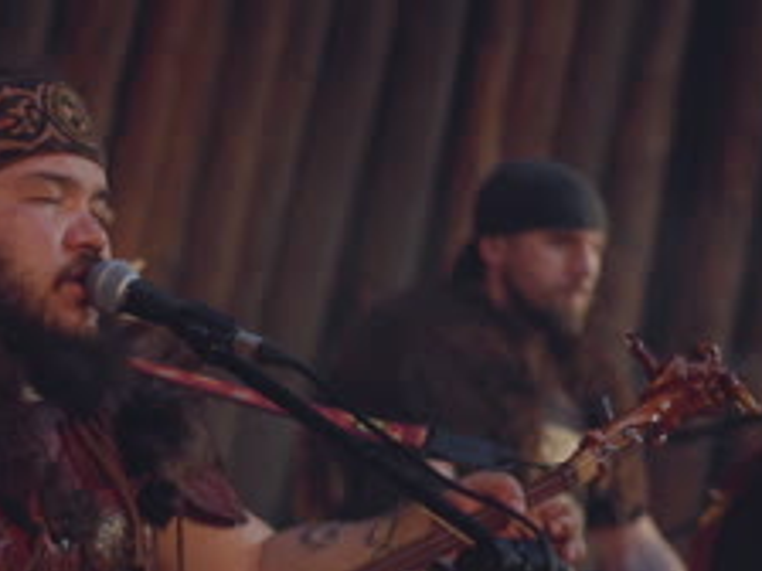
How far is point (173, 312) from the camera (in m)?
2.281
